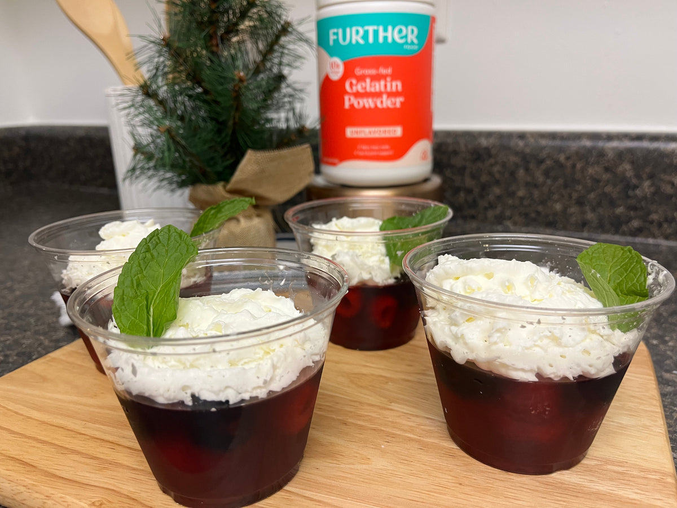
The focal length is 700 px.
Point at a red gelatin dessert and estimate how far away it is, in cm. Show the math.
Location: (523, 414)
Opposite edges: (442, 406), (600, 422)
Apparent span = √((600 - 442)² + (422 - 406)²) = 159 px
Physical span ≈ 5.7 cm
Depth = focal length × physical span / apparent span = 700 × 5.7 / 159 = 25.1 cm
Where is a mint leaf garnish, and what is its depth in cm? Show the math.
Location: (152, 282)
Opposite edges: (130, 334), (175, 227)
Apparent span = √((175 - 130)² + (334 - 227)²) = 116 px
Physical span ≈ 4.2 cm
Depth = focal length × physical span / apparent span = 700 × 4.2 / 116 = 25.3 cm
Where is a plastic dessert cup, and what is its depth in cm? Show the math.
Location: (87, 239)
Opposite edges: (46, 262), (200, 212)
Apparent span = √((200 - 46)² + (262 - 212)²) = 162 px
Physical span ≈ 8.0 cm
Depth = focal length × physical span / apparent span = 700 × 8.0 / 162 = 34.6 cm
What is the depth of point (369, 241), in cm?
32.4
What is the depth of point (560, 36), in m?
0.428
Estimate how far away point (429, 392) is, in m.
0.301
